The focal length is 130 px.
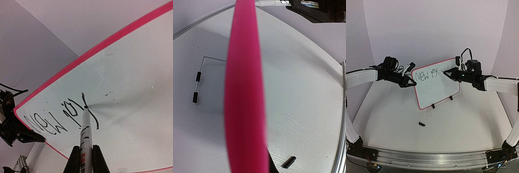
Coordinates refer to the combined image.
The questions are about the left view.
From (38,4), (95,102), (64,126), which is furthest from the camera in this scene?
(38,4)

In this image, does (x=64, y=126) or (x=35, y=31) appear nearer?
(x=64, y=126)

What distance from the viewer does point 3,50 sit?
1.843ft

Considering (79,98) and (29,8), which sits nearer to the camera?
(79,98)

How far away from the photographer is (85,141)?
96 millimetres

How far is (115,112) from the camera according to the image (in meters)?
0.143

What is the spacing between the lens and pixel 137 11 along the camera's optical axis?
34.5 centimetres

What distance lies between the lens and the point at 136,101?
126mm

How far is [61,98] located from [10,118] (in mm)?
180

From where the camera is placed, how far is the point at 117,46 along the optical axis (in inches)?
3.88

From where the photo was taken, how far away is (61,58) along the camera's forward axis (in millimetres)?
779

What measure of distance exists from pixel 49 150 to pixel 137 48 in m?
0.600

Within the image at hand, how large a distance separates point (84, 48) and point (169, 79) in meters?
0.653

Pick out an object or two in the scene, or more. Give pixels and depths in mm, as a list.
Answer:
- whiteboard (148, 90): 114 mm
- black-and-white marker (85, 134): 104 mm

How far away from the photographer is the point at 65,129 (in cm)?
19.4

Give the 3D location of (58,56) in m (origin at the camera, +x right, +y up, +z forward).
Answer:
(-0.178, 0.187, 0.764)

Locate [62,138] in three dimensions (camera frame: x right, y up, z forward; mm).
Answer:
(-44, -96, 216)

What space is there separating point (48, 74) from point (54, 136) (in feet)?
1.853
